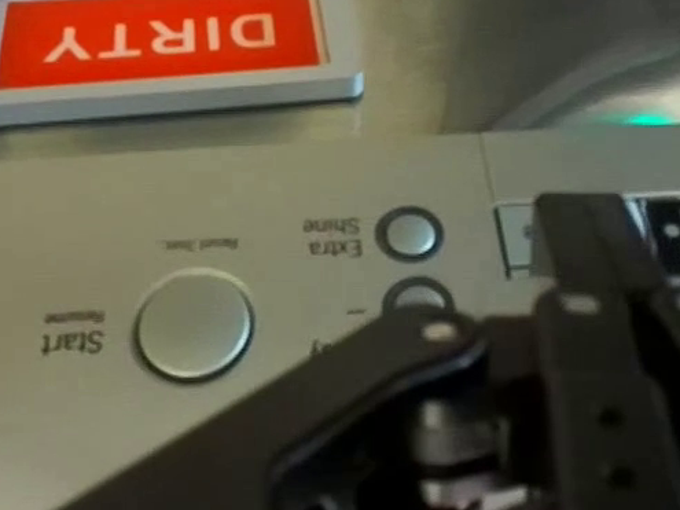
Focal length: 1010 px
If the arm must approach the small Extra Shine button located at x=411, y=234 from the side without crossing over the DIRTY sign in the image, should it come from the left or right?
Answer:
Right
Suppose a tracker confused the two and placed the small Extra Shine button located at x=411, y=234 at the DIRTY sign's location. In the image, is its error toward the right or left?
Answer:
Left
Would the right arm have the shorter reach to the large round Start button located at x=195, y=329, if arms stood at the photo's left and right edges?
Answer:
No
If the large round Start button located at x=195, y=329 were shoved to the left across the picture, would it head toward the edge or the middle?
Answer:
The edge
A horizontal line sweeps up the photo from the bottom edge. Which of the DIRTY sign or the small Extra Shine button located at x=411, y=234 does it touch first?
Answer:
The small Extra Shine button
